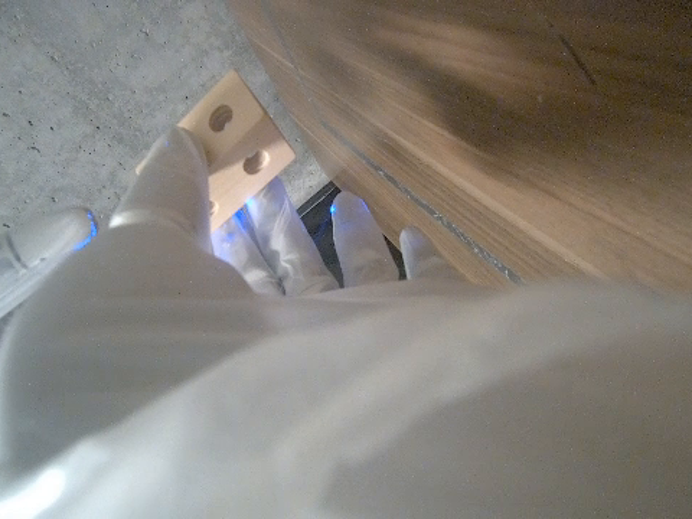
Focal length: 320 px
Prompt: In three-dimensional space, how far apart are the block at column 235, row 133 and the spot at pixel column 68, row 131, in centimeters? Number only.
Response: 61.8

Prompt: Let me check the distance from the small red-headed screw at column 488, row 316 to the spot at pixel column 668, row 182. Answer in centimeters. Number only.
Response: No small red-headed screw visible.

